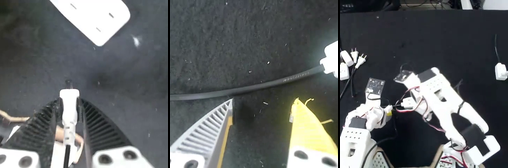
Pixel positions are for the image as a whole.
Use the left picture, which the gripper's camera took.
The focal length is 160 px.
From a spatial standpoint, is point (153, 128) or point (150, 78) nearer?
point (150, 78)

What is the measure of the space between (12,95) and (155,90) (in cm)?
15.3

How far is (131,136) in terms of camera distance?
20.8 centimetres

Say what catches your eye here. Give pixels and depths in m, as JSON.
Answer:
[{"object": "outlet socket", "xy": [91, 17], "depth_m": 0.119}, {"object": "plug", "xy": [69, 109], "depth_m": 0.124}, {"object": "black cloth", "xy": [150, 87], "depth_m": 0.157}]

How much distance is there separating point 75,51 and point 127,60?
0.151ft

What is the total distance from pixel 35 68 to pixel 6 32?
40 millimetres

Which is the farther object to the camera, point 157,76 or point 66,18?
point 157,76

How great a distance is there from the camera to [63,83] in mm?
163

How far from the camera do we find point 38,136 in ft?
0.293

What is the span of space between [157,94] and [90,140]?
0.103 metres

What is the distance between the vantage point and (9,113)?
201 millimetres

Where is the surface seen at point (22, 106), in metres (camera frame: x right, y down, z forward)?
(-0.074, 0.027, 0.191)

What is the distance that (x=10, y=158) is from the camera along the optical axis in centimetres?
7.2

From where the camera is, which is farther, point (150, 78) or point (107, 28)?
point (150, 78)

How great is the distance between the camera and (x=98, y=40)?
130 millimetres

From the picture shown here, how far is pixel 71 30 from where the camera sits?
0.416 ft

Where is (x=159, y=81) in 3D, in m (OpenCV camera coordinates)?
(0.071, -0.002, 0.152)

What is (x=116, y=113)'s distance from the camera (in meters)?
0.184
